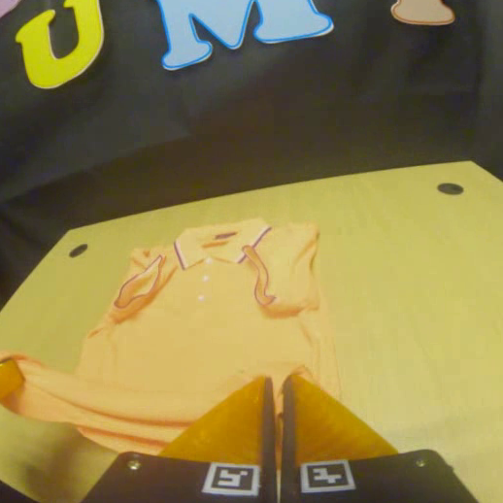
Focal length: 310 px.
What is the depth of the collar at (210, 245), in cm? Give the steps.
True size ≈ 15.1 cm
Opposite edges: (174, 251), (260, 238)
Size in the image = √((260 − 174)² + (251 − 238)²) = 87 px
Depth = focal length × true size / size in the image = 310 × 15.1 / 87 = 53.8 cm
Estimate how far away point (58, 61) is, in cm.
46.0
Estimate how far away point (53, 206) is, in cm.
69.4
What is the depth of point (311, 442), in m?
0.09
